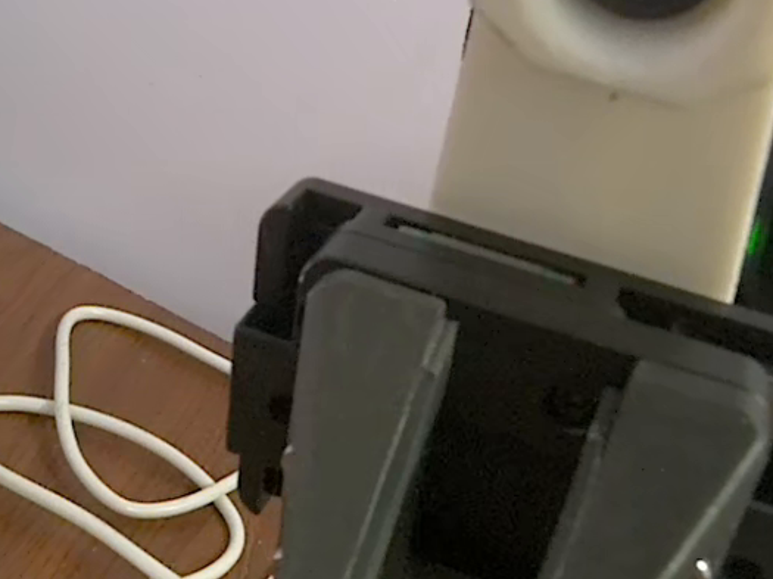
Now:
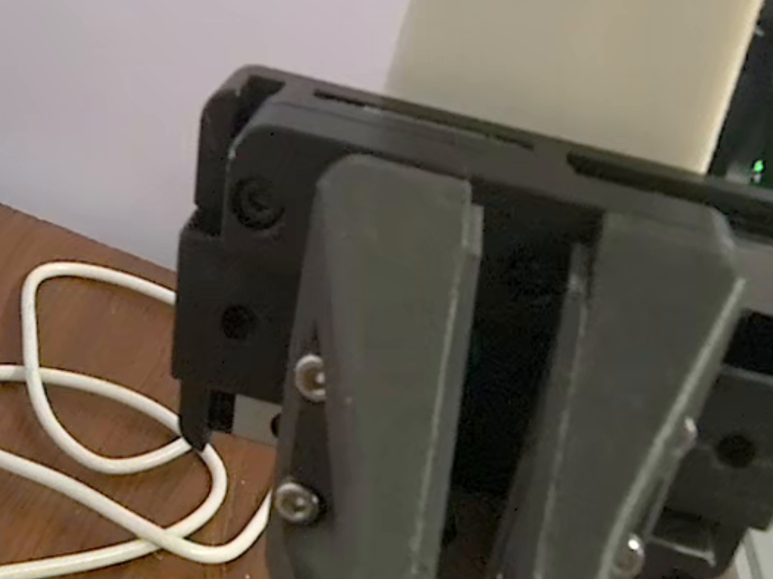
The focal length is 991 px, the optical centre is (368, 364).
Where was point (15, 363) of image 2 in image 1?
[45, 396]
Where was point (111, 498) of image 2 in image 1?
[130, 540]
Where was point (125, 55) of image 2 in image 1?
[183, 113]
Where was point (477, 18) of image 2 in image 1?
moved
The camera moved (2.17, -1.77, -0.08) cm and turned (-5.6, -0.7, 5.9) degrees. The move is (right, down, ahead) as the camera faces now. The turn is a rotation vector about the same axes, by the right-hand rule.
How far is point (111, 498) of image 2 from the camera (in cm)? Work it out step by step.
Same point in image 1: (130, 540)
Lens distortion: small, but non-square pixels can throw off triangulation
Depth by eye ≈ 47.9 cm
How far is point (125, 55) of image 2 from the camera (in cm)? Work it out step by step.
Same point in image 1: (183, 113)
Lens distortion: small, but non-square pixels can throw off triangulation
Depth by eye ≈ 59.3 cm
